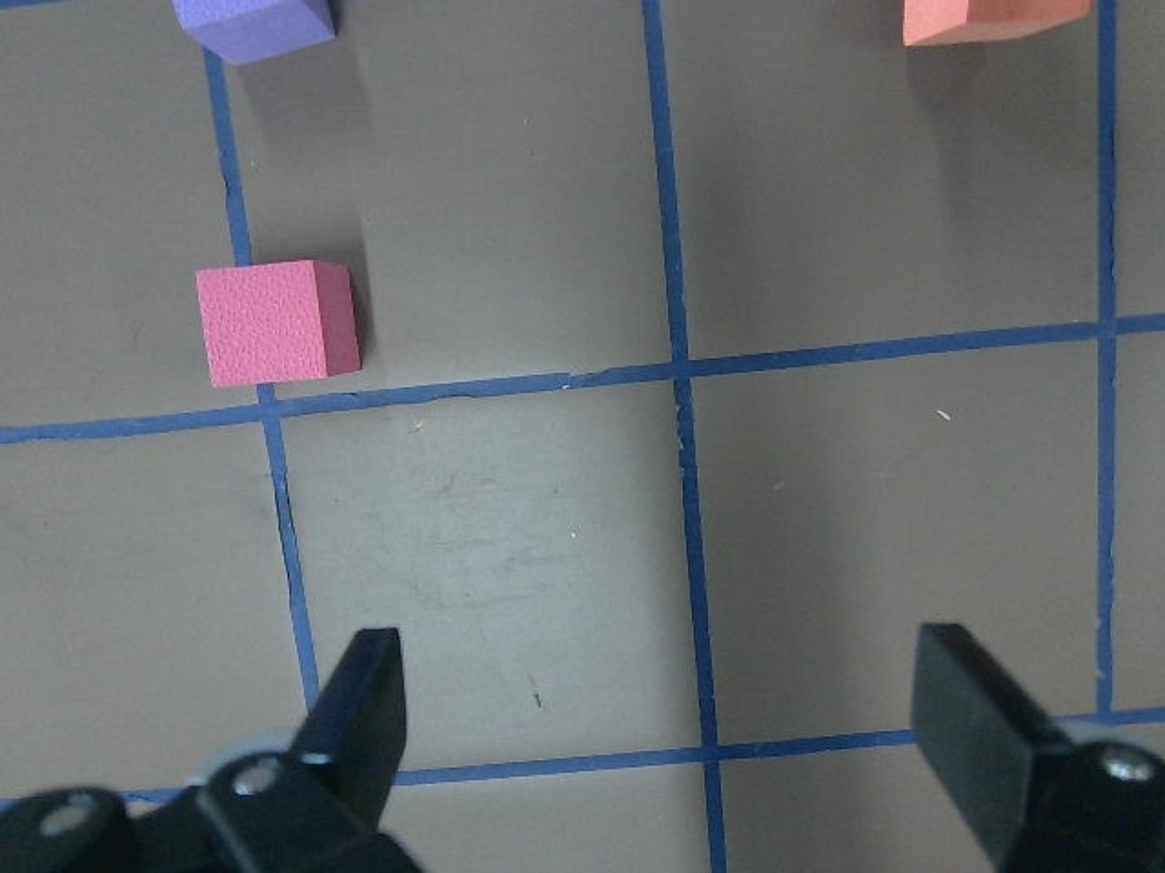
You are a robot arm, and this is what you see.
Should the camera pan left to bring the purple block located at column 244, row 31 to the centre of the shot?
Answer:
yes
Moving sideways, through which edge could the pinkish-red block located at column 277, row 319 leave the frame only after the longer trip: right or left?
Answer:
right
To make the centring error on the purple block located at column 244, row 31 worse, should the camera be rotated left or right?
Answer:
right
